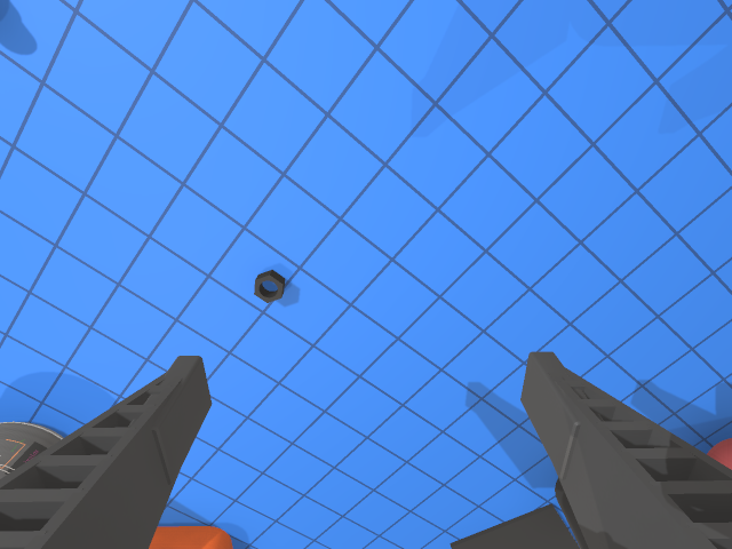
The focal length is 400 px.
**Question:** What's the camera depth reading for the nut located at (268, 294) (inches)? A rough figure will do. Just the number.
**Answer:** 9

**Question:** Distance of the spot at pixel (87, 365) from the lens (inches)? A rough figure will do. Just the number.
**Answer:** 10

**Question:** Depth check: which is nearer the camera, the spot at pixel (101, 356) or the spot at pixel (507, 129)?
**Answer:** spot at pixel (507, 129)

